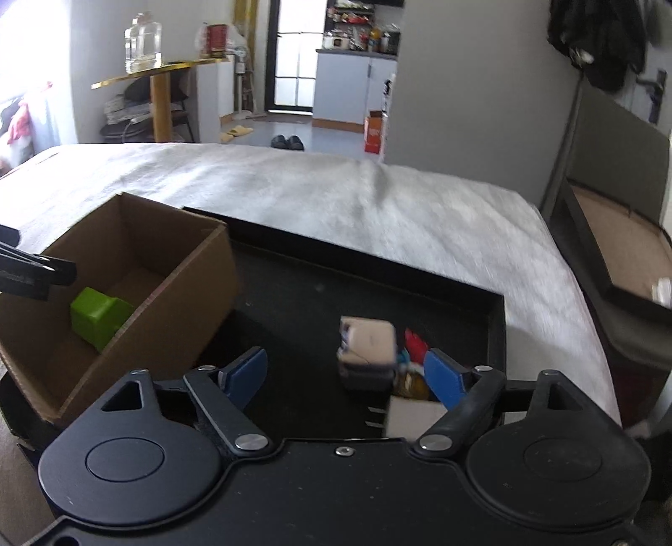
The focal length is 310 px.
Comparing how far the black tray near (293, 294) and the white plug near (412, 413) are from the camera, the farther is the black tray.
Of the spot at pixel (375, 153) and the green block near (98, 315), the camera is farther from the spot at pixel (375, 153).
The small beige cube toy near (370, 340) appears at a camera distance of 21.9 cm.
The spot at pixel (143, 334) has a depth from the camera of 15.4 cm.
